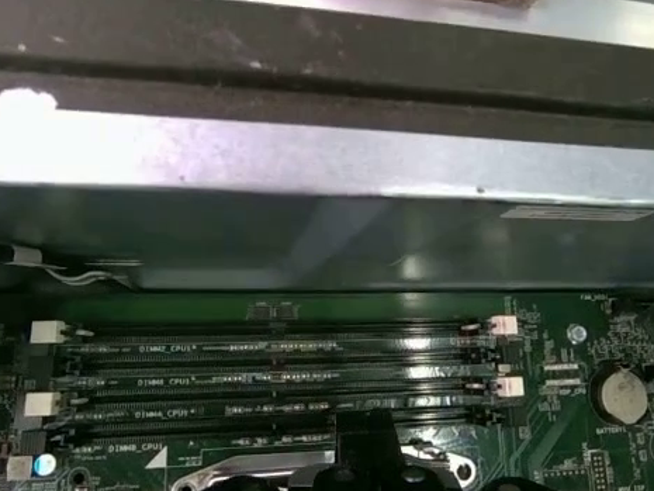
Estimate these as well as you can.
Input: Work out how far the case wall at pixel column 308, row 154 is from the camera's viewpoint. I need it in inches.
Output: 2.0 in
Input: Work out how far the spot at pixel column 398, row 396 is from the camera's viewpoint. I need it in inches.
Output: 7.8 in
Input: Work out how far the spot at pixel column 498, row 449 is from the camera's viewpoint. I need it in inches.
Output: 8.0 in
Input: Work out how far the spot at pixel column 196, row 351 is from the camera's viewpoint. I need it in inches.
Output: 7.4 in
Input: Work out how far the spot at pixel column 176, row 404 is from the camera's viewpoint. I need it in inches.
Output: 7.2 in
